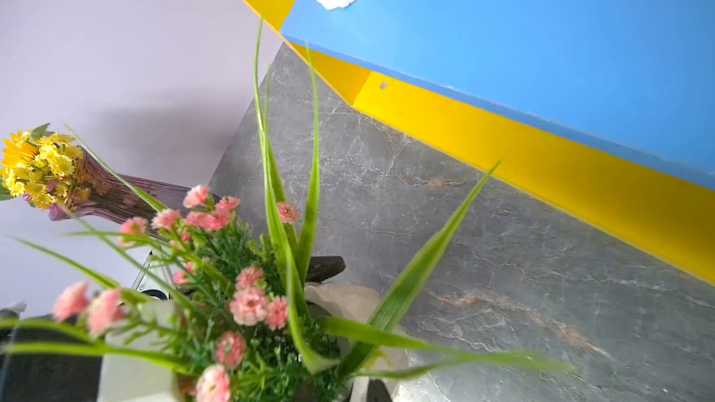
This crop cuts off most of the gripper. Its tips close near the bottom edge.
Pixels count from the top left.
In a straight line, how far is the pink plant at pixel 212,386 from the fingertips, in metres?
about 0.037 m
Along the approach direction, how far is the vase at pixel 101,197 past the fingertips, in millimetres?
about 312 mm
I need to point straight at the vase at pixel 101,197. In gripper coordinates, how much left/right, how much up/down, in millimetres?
left 311 mm, then down 65 mm
